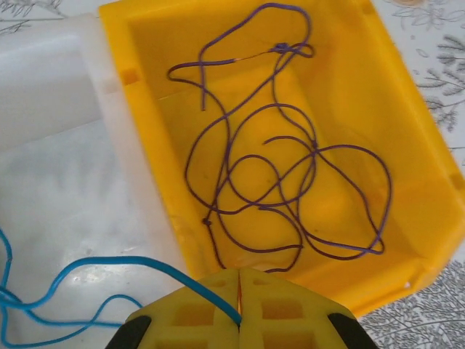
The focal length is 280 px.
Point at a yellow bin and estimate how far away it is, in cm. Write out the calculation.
Pixel: (407, 109)
Edge pixels: (157, 187), (419, 93)
Size in the image = √((419 - 157)² + (187 - 93)²) = 278 px
Actual size ≈ 12.0 cm
Distance = focal length · actual size / size in the image = 280 · 12.0 / 278 = 12.1 cm
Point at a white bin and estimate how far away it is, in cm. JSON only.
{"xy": [59, 145], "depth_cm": 18.1}
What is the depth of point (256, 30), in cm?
15.2
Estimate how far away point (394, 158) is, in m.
0.14
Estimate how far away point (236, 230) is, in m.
0.18
